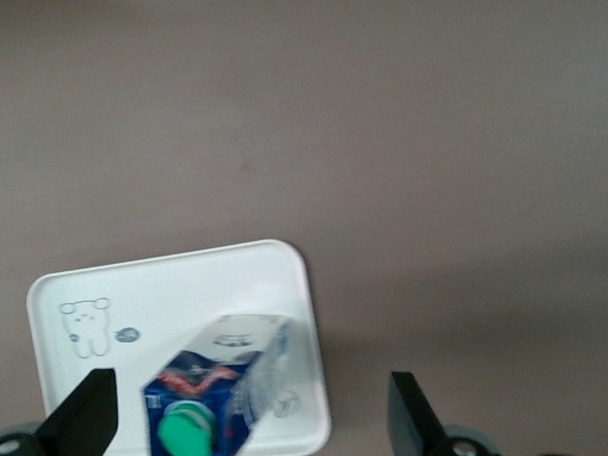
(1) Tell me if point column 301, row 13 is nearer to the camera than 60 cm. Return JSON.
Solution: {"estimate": true}
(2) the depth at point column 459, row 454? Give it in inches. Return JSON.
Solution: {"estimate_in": 4.1}
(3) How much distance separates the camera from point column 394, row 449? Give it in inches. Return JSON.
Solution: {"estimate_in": 5.6}
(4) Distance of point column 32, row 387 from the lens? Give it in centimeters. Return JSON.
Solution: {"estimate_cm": 51.4}
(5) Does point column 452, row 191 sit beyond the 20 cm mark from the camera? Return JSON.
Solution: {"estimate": true}
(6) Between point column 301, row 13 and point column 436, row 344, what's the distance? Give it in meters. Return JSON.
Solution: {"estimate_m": 0.352}
